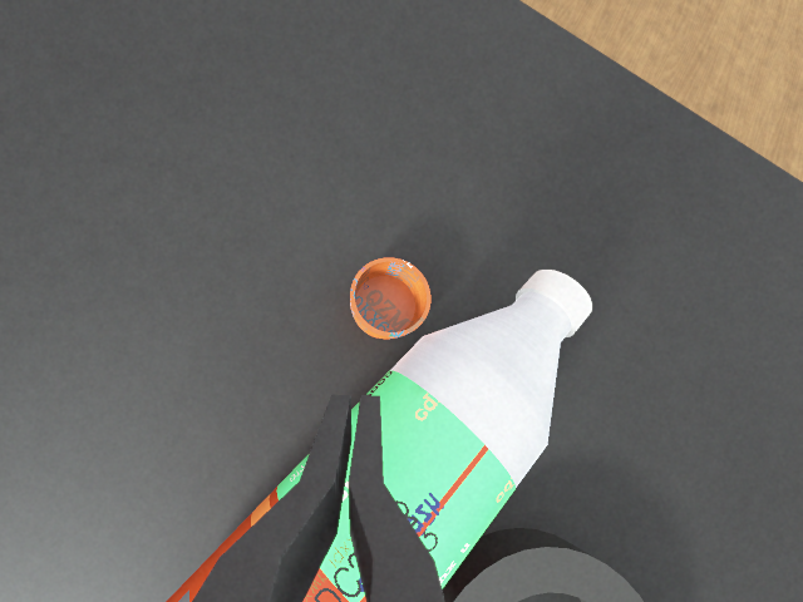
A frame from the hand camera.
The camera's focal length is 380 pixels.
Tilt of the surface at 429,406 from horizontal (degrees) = 31
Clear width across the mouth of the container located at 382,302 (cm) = 3.3
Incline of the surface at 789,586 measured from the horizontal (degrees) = 0
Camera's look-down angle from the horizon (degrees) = 72
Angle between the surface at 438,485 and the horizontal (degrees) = 1
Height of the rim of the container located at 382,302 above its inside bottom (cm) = 1.7
